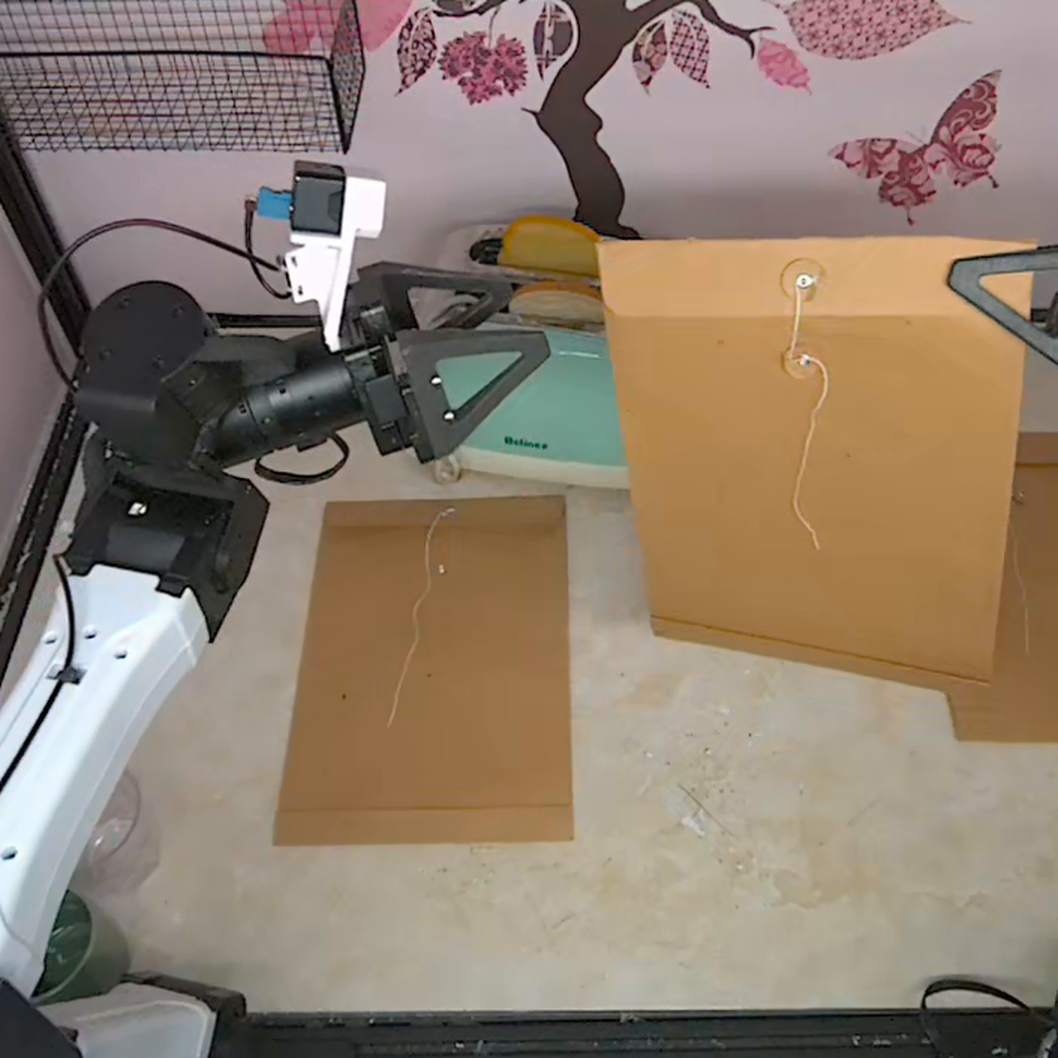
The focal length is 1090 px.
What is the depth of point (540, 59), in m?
1.04
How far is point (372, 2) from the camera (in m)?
0.98
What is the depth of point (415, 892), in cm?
84.5
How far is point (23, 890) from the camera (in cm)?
42.7
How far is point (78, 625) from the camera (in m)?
0.50
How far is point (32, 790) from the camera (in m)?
0.45
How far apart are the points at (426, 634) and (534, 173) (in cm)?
47.4
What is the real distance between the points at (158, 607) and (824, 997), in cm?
57.8
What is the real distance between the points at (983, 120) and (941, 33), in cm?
12.3
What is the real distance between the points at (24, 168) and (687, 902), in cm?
93.3
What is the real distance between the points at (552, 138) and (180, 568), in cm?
71.4
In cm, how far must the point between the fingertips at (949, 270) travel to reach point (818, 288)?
6.8
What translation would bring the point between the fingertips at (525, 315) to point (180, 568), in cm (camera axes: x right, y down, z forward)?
-16.4, 13.0, -8.6
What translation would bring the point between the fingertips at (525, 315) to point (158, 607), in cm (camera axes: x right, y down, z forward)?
-16.9, 14.6, -10.2
